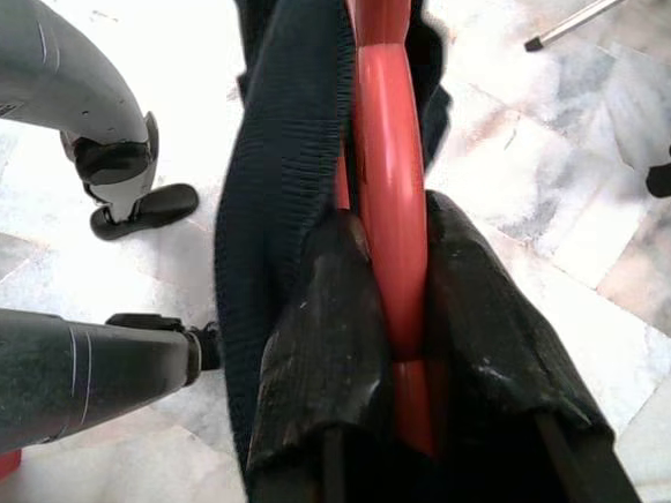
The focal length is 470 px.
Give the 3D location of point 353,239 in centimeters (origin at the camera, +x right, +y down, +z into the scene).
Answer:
(0.3, -0.2, 8.0)

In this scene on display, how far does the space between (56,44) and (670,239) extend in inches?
44.67

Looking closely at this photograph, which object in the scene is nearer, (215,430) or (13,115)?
(13,115)

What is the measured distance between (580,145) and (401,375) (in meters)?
1.092

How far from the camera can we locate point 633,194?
0.995 m

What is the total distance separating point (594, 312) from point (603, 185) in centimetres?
27.6

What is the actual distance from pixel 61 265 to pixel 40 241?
0.190 feet

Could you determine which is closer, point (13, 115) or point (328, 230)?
point (328, 230)

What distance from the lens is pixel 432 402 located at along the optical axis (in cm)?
6.9

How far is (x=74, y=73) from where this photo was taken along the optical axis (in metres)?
0.350

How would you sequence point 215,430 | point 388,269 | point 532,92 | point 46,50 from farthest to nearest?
point 532,92 > point 215,430 > point 46,50 > point 388,269

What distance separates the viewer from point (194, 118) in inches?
34.75

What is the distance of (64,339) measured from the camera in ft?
1.015

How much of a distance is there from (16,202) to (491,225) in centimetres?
88.3

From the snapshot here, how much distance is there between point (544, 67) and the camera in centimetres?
102.5

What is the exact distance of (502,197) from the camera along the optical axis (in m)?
0.949

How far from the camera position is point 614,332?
93.0 centimetres

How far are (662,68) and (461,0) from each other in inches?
19.79

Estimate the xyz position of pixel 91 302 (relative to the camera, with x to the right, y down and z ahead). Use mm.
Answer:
(-415, 88, 794)

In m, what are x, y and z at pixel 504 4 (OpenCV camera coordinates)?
(0.385, -0.565, 1.045)

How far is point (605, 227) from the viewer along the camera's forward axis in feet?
3.180

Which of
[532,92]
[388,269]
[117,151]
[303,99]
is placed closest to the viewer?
[388,269]

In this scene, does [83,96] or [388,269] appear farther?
[83,96]
